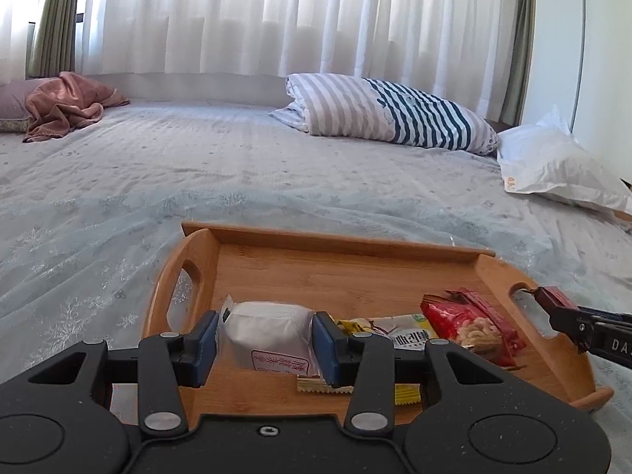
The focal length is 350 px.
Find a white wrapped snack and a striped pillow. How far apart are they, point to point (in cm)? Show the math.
White wrapped snack: at (271, 328), depth: about 13.9 cm
Striped pillow: at (393, 114), depth: about 112.0 cm
Offset in the image plane: about 62.5 cm
Depth offset = 112.0 - 13.9 = 98.1 cm
Total distance = sqrt(offset in the image plane^2 + depth offset^2) = sqrt(62.5^2 + 98.1^2) = 116.3 cm
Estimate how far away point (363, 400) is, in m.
0.07
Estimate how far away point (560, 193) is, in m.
0.73
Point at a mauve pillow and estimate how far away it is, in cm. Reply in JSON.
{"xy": [4, 105], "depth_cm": 80.9}
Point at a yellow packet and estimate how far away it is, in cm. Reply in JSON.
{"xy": [405, 392], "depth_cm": 18.8}
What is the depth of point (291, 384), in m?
0.21
